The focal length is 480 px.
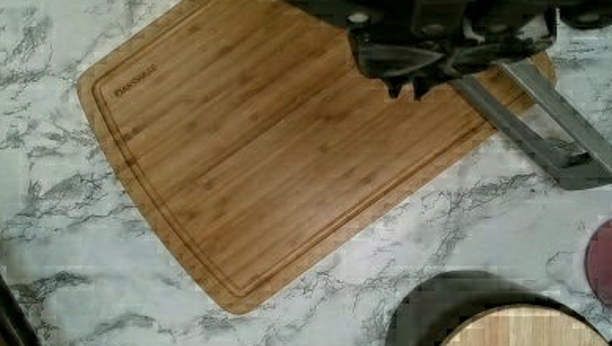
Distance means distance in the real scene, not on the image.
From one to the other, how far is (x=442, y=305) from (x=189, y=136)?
0.952 feet

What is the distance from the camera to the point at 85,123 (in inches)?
20.38

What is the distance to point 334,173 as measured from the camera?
48.0 cm

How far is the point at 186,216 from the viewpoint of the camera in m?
0.49

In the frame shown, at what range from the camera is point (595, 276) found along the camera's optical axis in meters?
0.46

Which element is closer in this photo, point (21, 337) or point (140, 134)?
point (21, 337)

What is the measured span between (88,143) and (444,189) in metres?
0.37

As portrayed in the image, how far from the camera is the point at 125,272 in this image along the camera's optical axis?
50.6 centimetres

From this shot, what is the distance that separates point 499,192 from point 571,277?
0.355ft

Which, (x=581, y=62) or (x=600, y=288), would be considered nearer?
(x=600, y=288)

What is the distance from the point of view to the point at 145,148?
0.50 metres

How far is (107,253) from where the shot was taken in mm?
508

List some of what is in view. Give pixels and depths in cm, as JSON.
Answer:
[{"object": "handle", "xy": [548, 131], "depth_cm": 48.6}]

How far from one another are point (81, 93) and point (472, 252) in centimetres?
43.4

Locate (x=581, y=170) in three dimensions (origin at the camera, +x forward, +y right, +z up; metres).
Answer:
(0.421, 0.242, 0.002)

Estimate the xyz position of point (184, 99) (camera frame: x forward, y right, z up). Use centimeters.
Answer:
(49.9, -12.3, 7.4)

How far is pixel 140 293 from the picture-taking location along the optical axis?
0.50 metres
